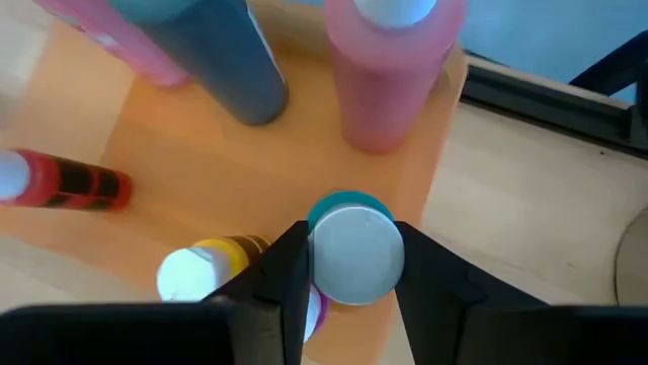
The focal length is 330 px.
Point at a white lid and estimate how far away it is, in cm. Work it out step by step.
Pixel: (354, 253)
Edges: (353, 206), (362, 303)
Size in the image = √((362 - 353)² + (303 - 206)²) = 97 px
Physical size ≈ 2.7 cm
Depth = focal length · physical size / size in the image = 330 · 2.7 / 97 = 9.2 cm
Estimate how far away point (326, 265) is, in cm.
9.0
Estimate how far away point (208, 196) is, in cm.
25.2
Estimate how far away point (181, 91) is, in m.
0.267
